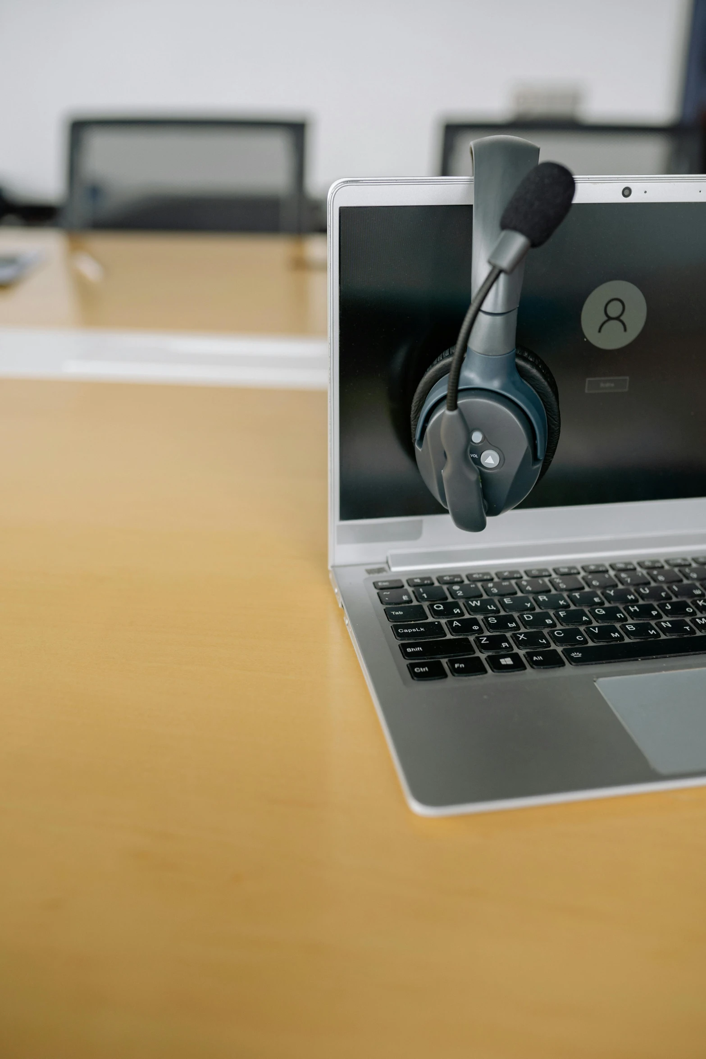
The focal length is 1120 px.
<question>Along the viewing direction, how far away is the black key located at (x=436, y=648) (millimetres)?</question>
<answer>562mm</answer>
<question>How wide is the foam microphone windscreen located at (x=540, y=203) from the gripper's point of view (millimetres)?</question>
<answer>25mm</answer>
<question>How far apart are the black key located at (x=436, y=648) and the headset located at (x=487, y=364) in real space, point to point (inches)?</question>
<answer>6in</answer>
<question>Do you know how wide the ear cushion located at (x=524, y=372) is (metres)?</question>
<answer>0.07m</answer>
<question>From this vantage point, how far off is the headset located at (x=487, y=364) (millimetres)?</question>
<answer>566mm</answer>
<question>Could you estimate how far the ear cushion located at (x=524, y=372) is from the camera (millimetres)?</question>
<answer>588mm</answer>
